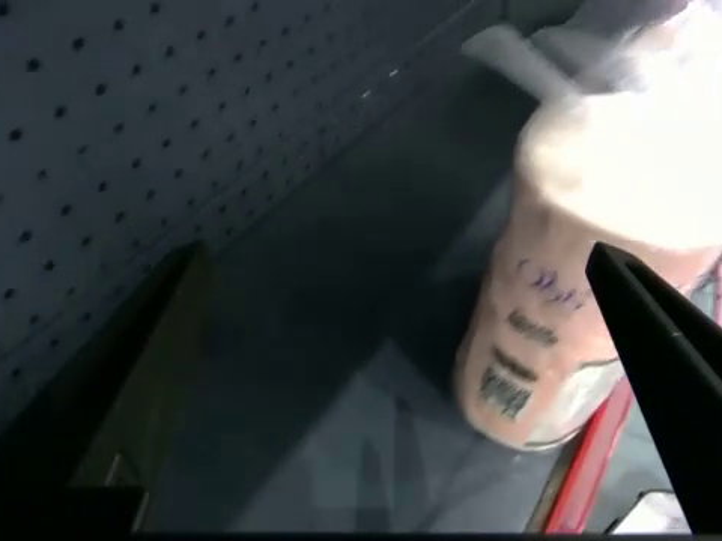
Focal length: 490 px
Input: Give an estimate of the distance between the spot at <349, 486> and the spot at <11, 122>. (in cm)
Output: approximately 27.1 cm
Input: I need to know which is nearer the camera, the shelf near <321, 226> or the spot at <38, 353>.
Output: the spot at <38, 353>
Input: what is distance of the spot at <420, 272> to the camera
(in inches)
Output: approximately 15.7 in
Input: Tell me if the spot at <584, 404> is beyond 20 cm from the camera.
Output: yes
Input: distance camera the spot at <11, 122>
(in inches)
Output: approximately 10.3 in
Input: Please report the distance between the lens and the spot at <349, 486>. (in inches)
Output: approximately 11.3 in
